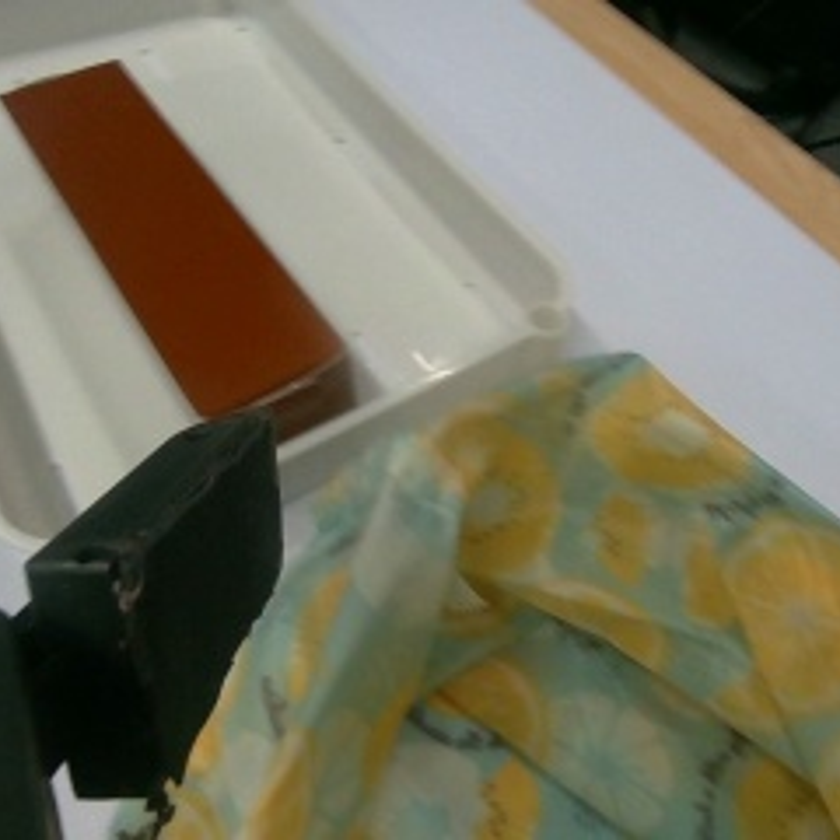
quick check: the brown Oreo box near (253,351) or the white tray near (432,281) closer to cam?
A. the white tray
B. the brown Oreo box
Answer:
B
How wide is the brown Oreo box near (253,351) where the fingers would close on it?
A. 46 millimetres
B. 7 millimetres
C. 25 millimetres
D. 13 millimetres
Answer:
A
